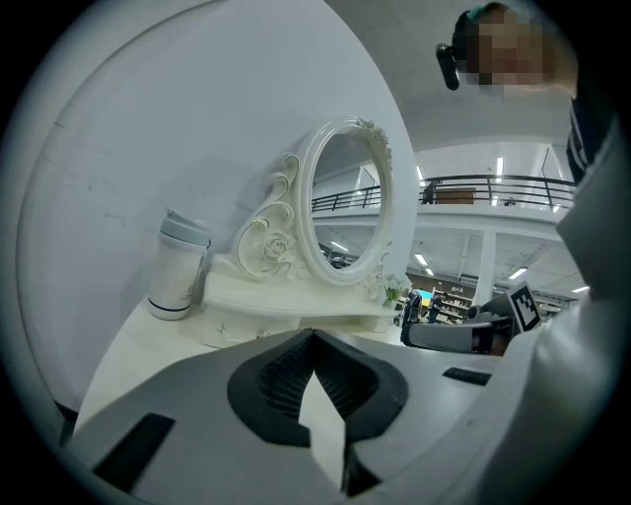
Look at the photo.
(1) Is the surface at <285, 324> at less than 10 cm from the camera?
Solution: no
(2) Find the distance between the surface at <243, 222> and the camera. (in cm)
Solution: It's 34.4 cm away.
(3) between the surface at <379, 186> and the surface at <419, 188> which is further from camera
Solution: The surface at <419, 188> is further away.
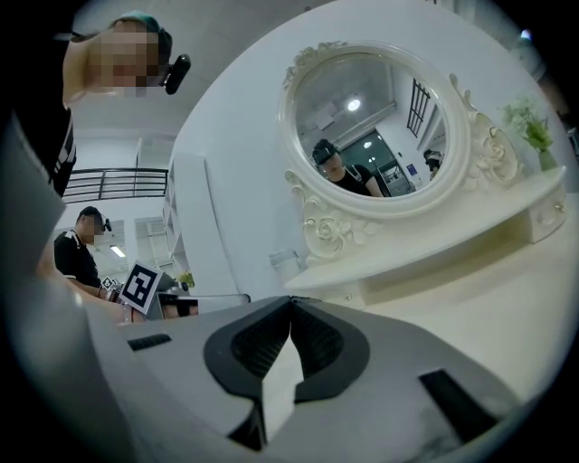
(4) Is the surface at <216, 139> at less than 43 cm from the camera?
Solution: no
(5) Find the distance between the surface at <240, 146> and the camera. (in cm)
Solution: It's 67.6 cm away.
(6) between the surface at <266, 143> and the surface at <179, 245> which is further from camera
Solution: The surface at <179, 245> is further away.
